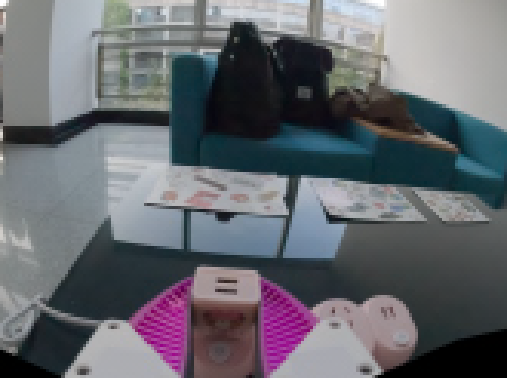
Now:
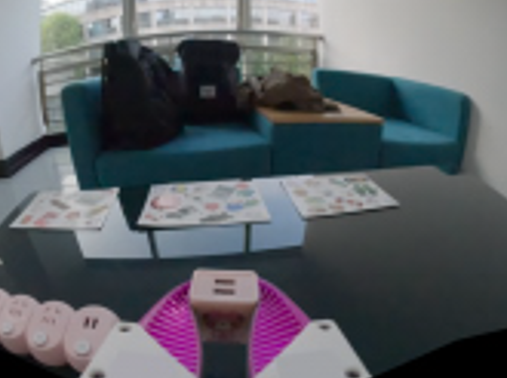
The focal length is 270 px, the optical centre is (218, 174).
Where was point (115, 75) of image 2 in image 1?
[240, 56]
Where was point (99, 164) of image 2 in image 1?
[203, 146]
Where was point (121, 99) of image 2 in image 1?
[241, 83]
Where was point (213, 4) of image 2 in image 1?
[283, 9]
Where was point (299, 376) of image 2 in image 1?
on the gripper
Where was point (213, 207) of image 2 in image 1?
[378, 204]
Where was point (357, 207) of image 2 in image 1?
[468, 218]
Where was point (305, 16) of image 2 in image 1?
[372, 35]
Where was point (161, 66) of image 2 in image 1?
[268, 58]
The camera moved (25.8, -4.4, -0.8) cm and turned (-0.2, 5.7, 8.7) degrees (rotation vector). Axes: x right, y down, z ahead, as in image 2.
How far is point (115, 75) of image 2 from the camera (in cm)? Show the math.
In image 1: (240, 56)
Lens distortion: too large to triangulate
Estimated depth: about 75.1 cm
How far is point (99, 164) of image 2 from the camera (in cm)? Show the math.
In image 1: (203, 146)
Lens distortion: too large to triangulate
Estimated depth: about 83.7 cm
